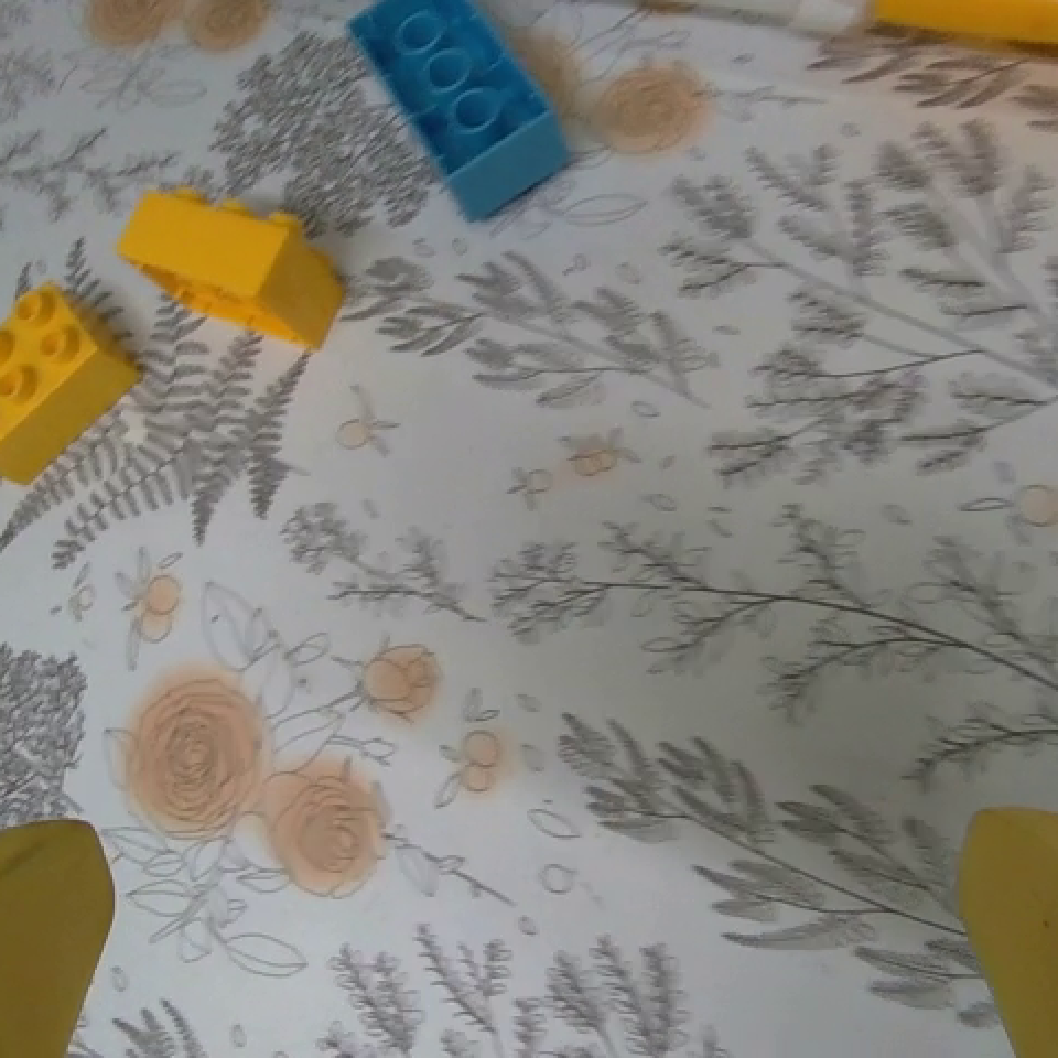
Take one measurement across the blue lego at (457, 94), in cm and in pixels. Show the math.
True span ≈ 3.1 cm
Edges: (412, 123), (515, 58)
Apparent span = √((515 - 412)² + (123 - 58)²) = 122 px
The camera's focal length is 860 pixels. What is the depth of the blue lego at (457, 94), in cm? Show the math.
Depth = focal length · true span / apparent span = 860 · 3.1 / 122 = 21.9 cm
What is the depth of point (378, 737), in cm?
20.3
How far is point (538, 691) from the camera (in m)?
0.196
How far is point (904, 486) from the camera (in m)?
0.187
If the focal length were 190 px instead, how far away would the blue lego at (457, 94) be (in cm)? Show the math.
Depth = focal length · true span / apparent span = 190 · 3.1 / 122 = 4.8 cm
